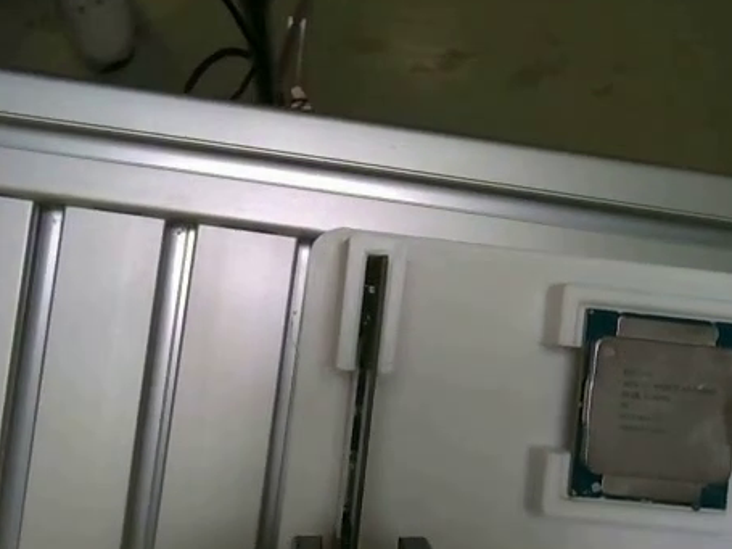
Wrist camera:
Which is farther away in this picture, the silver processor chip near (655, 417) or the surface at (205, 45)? The surface at (205, 45).
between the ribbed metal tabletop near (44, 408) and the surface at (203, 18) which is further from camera The surface at (203, 18).
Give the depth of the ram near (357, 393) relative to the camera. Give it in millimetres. 162 millimeters.
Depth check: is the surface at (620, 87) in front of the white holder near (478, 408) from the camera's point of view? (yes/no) No.
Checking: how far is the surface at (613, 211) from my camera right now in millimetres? 206 millimeters.
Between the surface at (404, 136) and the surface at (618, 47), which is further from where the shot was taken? The surface at (618, 47).
